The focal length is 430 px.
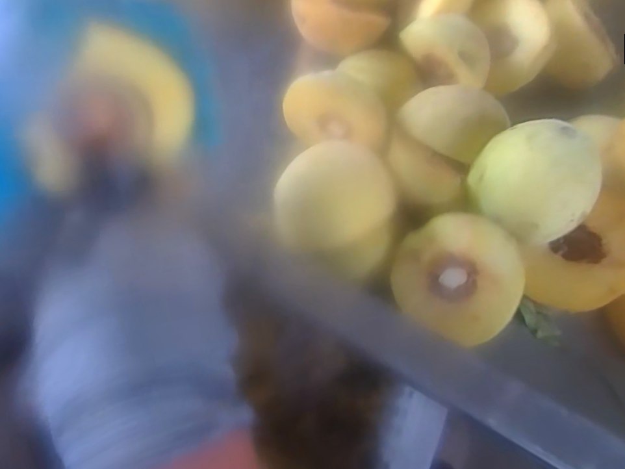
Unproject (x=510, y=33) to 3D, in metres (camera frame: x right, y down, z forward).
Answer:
(0.128, -0.130, 0.278)

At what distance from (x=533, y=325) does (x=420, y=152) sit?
120 millimetres

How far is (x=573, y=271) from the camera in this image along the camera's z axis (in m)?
0.229

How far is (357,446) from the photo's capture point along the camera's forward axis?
20.58 inches

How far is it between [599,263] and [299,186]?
164 mm

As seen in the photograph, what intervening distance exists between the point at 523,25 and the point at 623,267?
159mm

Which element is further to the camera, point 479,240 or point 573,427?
point 479,240

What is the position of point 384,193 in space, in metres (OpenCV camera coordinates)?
(0.040, -0.023, 0.239)

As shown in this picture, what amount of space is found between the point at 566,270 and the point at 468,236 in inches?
2.23

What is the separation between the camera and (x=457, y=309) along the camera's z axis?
0.740 ft

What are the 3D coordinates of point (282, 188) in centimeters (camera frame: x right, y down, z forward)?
(-1.7, -2.7, 24.7)

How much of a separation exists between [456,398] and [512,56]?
21.0 cm

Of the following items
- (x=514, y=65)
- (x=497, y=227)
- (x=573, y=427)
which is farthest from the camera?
(x=514, y=65)

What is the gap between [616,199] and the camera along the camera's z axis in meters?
0.227

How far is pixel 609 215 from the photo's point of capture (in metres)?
0.228

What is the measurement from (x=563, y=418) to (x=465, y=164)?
0.134 metres

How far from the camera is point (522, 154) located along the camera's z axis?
211 millimetres

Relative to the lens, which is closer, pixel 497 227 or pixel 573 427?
pixel 573 427

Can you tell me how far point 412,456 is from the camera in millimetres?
376

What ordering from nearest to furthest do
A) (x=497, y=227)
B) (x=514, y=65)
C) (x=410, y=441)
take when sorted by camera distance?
(x=497, y=227) → (x=514, y=65) → (x=410, y=441)

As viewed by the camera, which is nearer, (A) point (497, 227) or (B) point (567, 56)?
(A) point (497, 227)

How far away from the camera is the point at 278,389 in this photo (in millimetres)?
517

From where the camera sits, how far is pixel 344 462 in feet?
1.695
